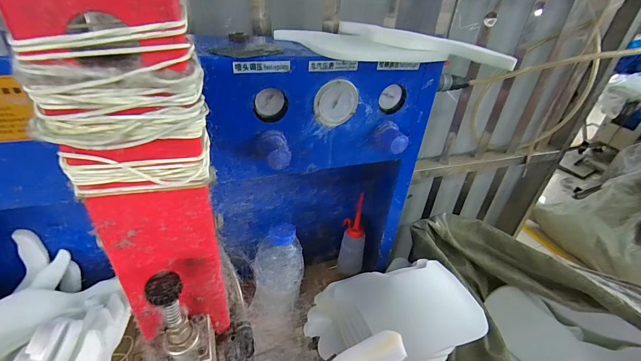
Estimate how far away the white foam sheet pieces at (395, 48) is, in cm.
38.5
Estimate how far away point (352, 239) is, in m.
0.607
